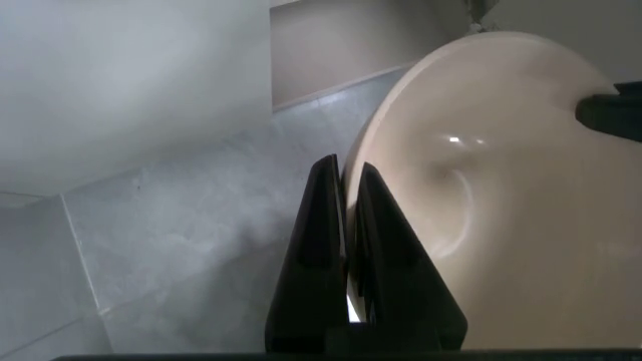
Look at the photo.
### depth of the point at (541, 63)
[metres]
0.13 metres

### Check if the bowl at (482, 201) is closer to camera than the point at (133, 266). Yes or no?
yes

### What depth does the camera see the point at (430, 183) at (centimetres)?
17 centimetres

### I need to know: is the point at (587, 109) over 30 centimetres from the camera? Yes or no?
no

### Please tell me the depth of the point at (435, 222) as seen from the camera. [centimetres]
17 centimetres

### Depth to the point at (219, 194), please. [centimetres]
67 centimetres

